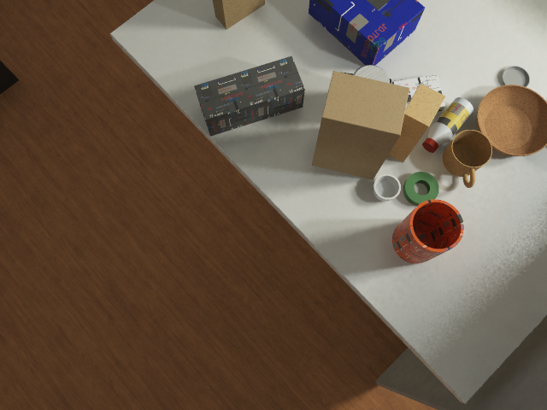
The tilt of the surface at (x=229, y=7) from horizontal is 90°.
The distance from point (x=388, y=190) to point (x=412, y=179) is 5.2 centimeters.
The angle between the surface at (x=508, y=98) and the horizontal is 44°.
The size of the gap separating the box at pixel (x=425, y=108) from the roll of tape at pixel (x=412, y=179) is 3.3 centimeters.
